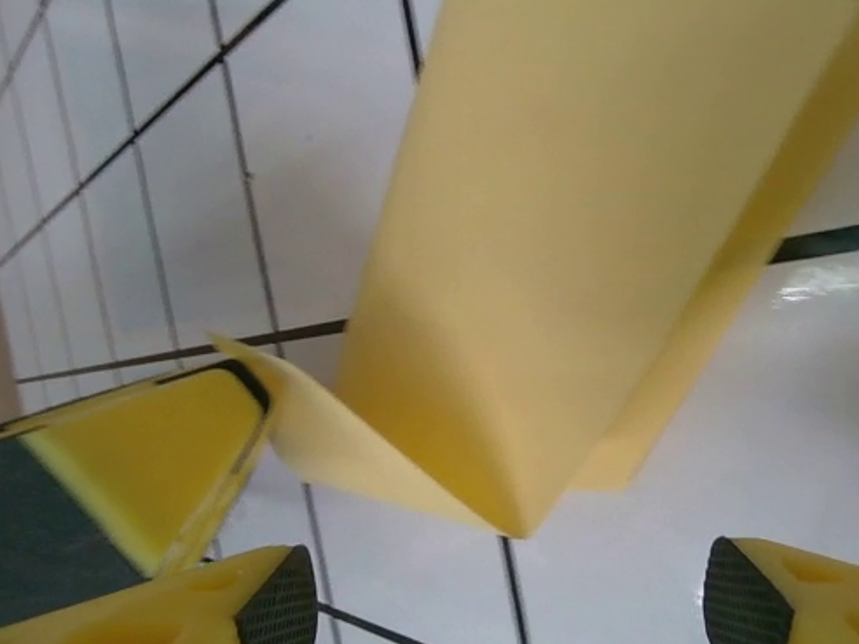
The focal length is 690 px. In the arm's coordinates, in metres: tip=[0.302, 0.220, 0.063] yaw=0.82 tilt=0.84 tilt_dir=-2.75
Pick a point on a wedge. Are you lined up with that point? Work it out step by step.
Wedge: pixel (601, 194)
Going straight down, the gripper lands at: (707, 473)
Offset right in the image ≈ -0.021 m
Offset up in the image ≈ 0.052 m
Image right, in the arm's axes = (cos(yaw), sin(yaw)) = (cos(0.82), sin(0.82)) = (0.682, 0.731)
Image up, in the arm's axes = (-sin(yaw), cos(yaw)) = (-0.731, 0.682)
Move = offset right × image right + offset up × image up = -0.021 × (0.682, 0.731) + 0.052 × (-0.731, 0.682) = (-0.052, 0.020) m
Target = tip + move = (0.302, 0.220) + (-0.052, 0.020) = (0.250, 0.240) m
Length of the move = √((-0.052)² + 0.020²) = 0.056 m
Lined up (within 0.02 m)? 0.056 ≥ 0.02, so no
